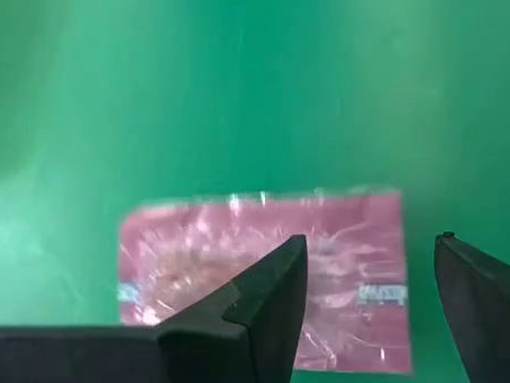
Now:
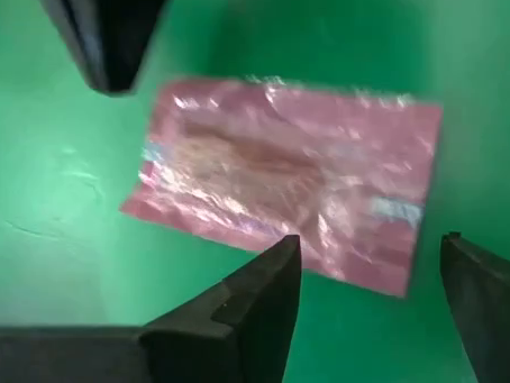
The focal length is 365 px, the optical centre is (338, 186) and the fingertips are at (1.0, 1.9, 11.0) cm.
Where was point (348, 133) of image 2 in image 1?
[321, 231]
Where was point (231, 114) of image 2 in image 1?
[203, 235]
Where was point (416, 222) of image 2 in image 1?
[403, 300]
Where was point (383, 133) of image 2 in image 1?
[353, 224]
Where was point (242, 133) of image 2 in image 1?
[218, 253]
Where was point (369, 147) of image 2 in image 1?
[343, 241]
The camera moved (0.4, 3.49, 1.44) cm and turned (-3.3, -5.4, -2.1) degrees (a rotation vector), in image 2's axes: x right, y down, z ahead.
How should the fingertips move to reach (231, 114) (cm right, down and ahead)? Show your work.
In image 1: (203, 235)
Lens distortion: small
With the camera's turn undone = (203, 235) rotated by (3.3, 5.4, 2.1) degrees = (240, 208)
Disparity in y = 208 - 114 = 94 px
Pixels from centre = 208 - 186 = 22 px
Depth = (focal length * move down - pixels from centre * move ahead) / disparity = (365 * 3.49 - 22 * 1.44) / 94 = (1273.85 - 31.68) / 94 = 1242.17 / 94 = 13.2 cm
Right of the camera = (x - centre x) * depth / focal length = (231 - 338) * 13.2 / 365 = -3.9 cm
Down from the camera = (y - centre y) * depth / focal length = (114 - 186) * 13.2 / 365 = -2.6 cm
From the fingertips = (right, down, depth) - fingertips = (-3.9, -2.6, 13.2) - (1.0, 1.9, 11.0) = (-4.9, -4.5, 2.2) cm
Between the fingers? no
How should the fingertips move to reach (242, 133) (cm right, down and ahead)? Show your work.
In image 1: (218, 253)
Lens distortion: small
With the camera's turn undone = (218, 253) rotated by (3.3, 5.4, 2.1) degrees = (254, 226)
Disparity in y = 226 - 133 = 93 px
Pixels from centre = 226 - 186 = 40 px
Depth = (focal length * move down - pixels from centre * move ahead) / disparity = (365 * 3.49 - 40 * 1.44) / 93 = (1273.85 - 57.6) / 93 = 1216.25 / 93 = 13.1 cm
Right of the camera = (x - centre x) * depth / focal length = (242 - 338) * 13.1 / 365 = -3.4 cm
Down from the camera = (y - centre y) * depth / focal length = (133 - 186) * 13.1 / 365 = -1.9 cm
From the fingertips = (right, down, depth) - fingertips = (-3.4, -1.9, 13.1) - (1.0, 1.9, 11.0) = (-4.4, -3.8, 2.1) cm
Between the fingers? no
